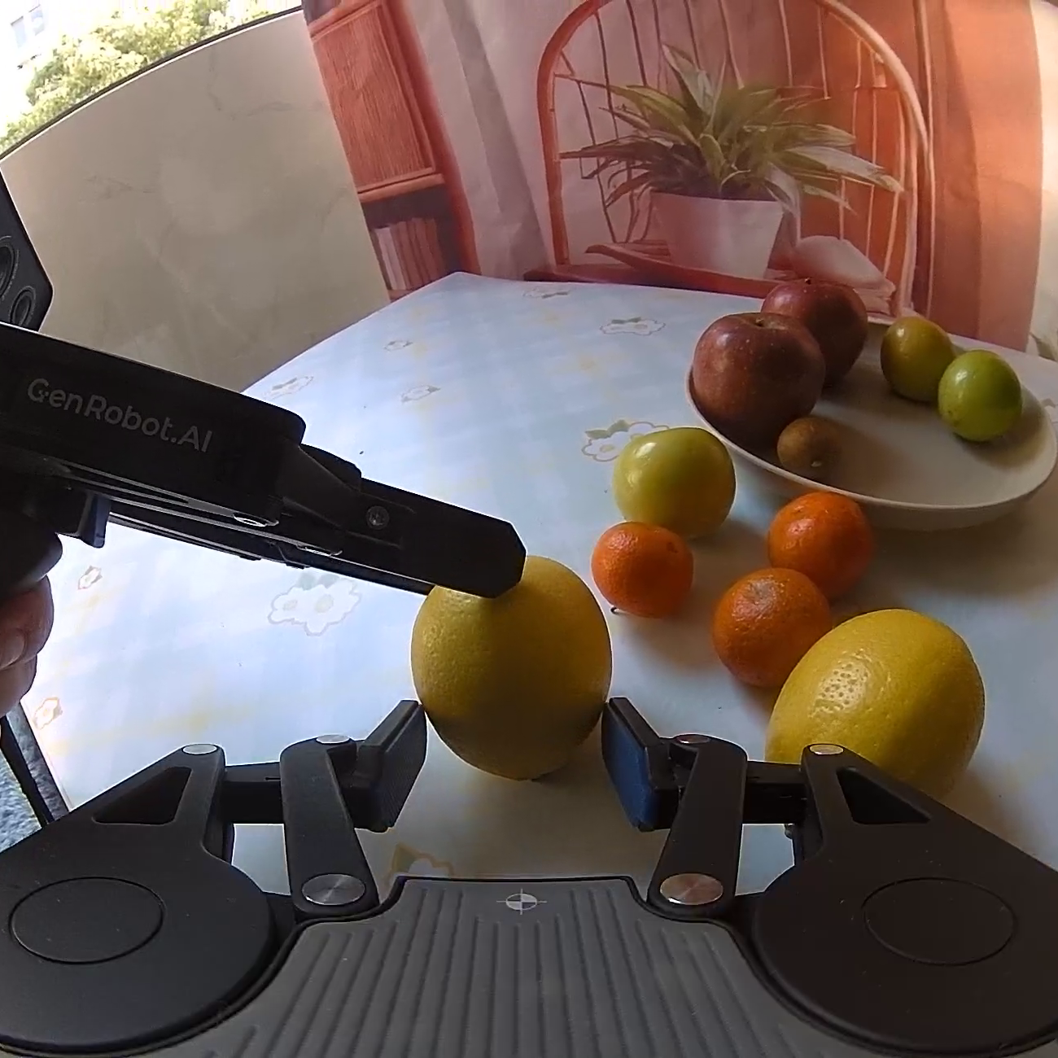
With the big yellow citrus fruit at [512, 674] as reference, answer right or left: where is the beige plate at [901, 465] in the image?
right
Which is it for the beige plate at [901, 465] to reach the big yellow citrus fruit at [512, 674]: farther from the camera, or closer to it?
closer
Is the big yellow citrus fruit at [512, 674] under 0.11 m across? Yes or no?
yes
